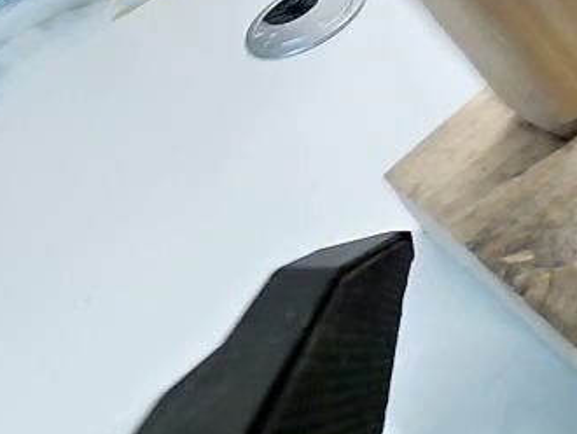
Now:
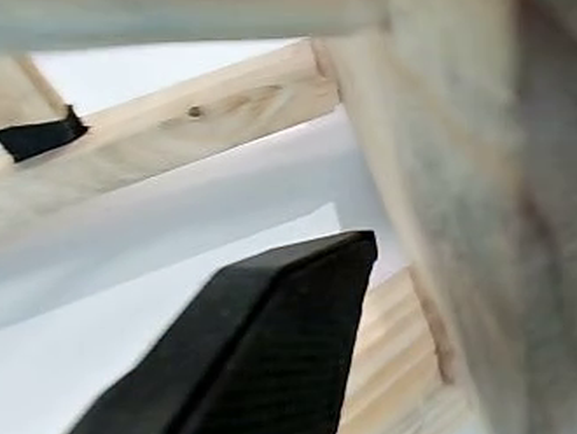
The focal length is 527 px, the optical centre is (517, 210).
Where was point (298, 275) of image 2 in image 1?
on the gripper
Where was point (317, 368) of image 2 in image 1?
on the gripper
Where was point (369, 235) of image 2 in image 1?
on the gripper
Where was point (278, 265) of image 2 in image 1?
on the gripper
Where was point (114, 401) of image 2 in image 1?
on the gripper
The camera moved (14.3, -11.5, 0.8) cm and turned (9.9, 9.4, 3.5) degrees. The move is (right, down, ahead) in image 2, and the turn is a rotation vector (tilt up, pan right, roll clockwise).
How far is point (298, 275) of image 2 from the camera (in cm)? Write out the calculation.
Same point in image 1: it moves with the camera, so can't triangulate
Depth ≈ 7.4 cm
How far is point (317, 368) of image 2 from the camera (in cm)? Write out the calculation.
Same point in image 1: it moves with the camera, so can't triangulate
Depth ≈ 7.8 cm
